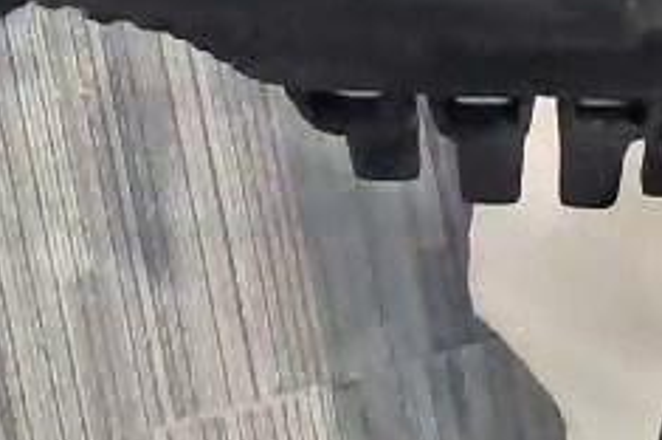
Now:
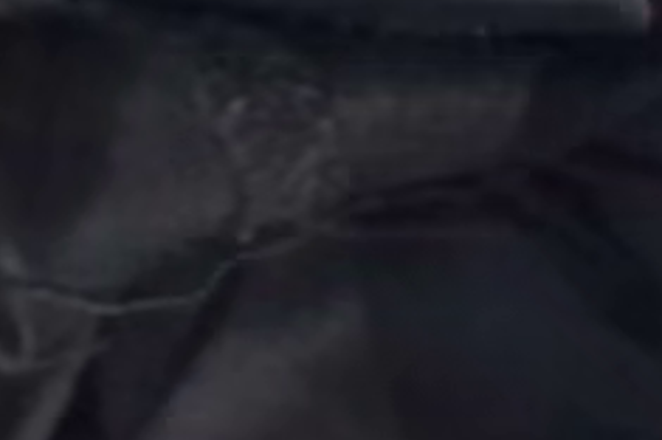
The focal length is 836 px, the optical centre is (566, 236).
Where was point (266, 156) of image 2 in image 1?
moved
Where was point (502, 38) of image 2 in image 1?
moved
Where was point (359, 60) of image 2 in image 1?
moved
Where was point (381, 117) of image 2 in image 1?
moved
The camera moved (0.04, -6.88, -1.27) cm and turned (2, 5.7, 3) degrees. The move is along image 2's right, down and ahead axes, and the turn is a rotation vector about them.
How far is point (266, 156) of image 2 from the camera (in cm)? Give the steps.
Match in image 1: it moved, so can't triangulate
Depth ≈ 6.4 cm
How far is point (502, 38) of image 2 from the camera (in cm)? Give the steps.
Match in image 1: it moved, so can't triangulate
Depth ≈ 6.2 cm
